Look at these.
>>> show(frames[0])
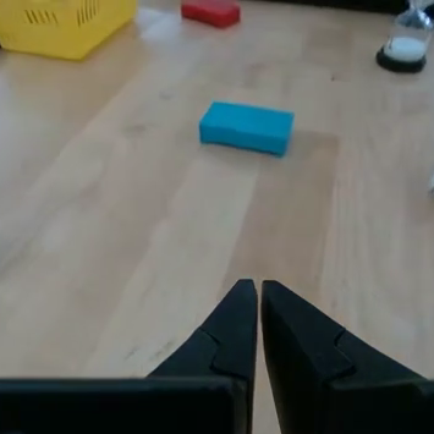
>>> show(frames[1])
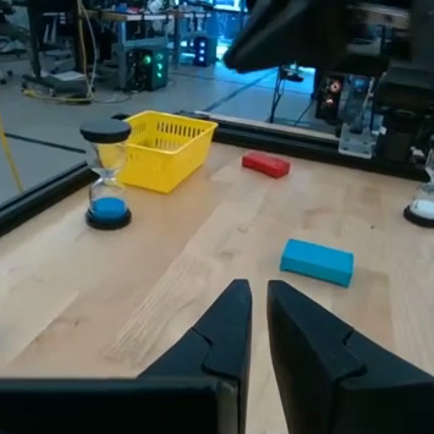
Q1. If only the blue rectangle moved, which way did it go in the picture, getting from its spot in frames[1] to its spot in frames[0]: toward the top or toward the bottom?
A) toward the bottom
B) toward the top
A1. B)

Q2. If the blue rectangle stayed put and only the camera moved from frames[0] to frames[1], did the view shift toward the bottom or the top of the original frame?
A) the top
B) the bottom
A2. A)

